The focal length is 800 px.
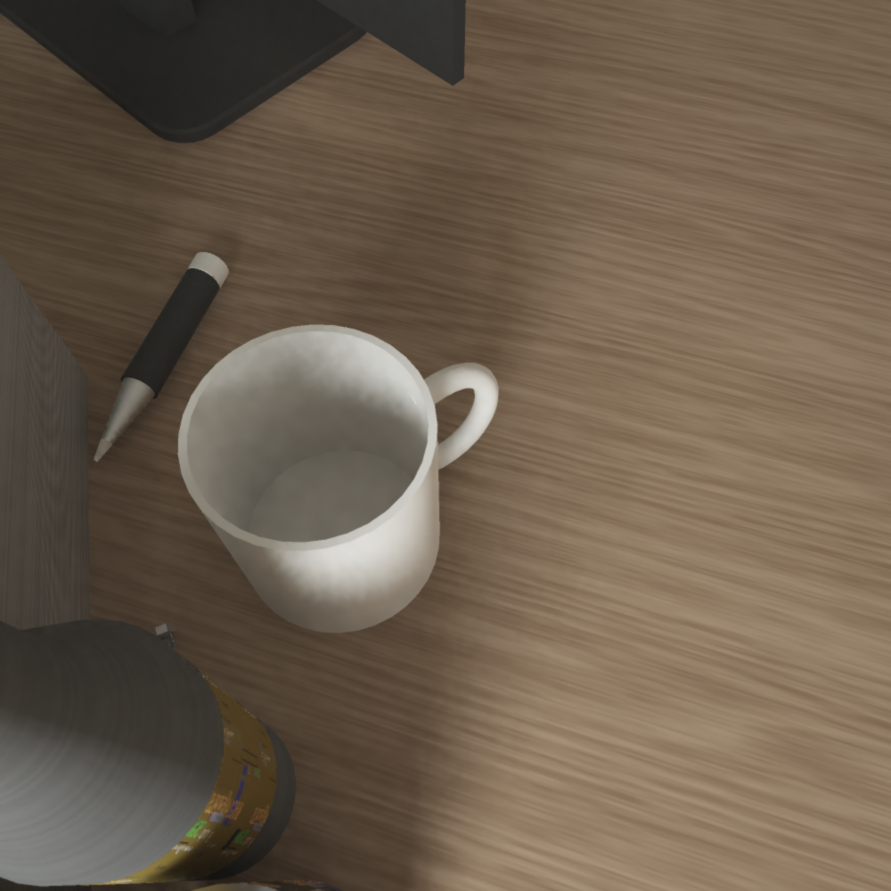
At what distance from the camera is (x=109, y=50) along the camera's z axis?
1.663 ft

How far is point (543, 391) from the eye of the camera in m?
0.399

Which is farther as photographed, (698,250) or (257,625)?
(698,250)

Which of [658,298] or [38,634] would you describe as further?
[658,298]

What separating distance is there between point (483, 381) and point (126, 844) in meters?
0.195

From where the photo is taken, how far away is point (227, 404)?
30.4 cm

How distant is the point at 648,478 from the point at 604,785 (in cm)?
13.7

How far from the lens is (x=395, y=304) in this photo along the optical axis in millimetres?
425

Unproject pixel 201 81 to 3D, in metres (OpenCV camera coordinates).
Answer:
(-0.149, -0.223, 0.493)

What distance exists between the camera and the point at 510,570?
0.356 m

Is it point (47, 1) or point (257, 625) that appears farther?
point (47, 1)

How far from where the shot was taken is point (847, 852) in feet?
0.995

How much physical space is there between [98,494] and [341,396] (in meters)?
0.131

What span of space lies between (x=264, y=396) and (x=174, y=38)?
32.3 centimetres

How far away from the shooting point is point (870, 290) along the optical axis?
16.88 inches

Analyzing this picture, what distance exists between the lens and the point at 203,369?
40.6 cm

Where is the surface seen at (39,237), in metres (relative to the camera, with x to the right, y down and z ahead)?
(-0.226, -0.116, 0.447)
